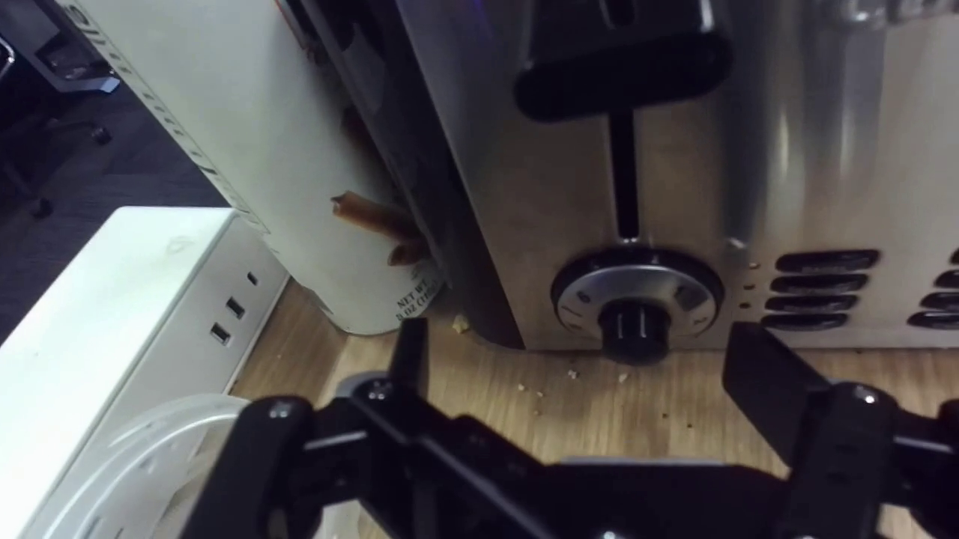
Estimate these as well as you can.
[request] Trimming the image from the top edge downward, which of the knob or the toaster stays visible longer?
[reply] the knob
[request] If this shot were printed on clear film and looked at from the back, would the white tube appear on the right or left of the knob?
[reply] right
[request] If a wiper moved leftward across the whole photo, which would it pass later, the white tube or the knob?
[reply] the white tube
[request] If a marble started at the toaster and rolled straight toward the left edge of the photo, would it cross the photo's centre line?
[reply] yes
